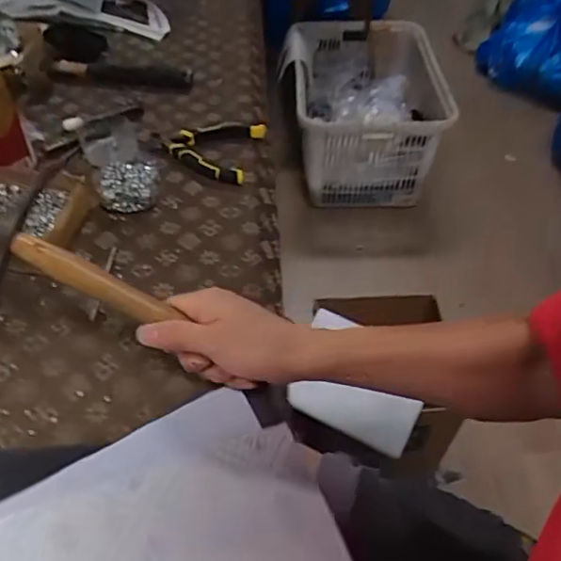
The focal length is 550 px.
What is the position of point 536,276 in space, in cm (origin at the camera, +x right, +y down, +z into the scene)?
(97.0, -1.6, 208.1)

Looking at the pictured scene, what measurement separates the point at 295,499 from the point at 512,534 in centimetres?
27.2

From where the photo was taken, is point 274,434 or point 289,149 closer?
point 274,434

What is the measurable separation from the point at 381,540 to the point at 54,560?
0.328m

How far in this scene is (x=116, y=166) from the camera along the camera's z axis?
65.3cm

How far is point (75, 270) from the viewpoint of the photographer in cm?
43.4

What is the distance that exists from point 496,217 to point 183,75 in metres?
1.472

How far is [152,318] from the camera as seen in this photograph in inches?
17.73

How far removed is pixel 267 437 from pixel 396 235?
4.583 ft

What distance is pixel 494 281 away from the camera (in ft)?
6.686

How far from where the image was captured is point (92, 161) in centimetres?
69.9

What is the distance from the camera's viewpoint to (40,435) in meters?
0.463

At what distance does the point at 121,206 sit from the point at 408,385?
383 millimetres

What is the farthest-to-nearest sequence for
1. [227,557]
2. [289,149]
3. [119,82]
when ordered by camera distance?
[289,149] > [119,82] > [227,557]

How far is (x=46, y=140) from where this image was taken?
2.381ft

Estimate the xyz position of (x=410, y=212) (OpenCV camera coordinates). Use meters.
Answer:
(0.428, -0.224, 1.805)

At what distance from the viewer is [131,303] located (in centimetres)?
44.5

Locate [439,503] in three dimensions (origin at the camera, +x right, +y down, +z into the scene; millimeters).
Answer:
(163, 229, 566)

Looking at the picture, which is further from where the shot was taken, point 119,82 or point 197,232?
point 119,82

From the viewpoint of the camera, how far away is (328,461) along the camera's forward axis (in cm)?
58.7

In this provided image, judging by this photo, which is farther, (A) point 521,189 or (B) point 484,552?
(A) point 521,189

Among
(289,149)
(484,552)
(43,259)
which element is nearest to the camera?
(43,259)

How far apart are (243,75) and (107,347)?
513 millimetres
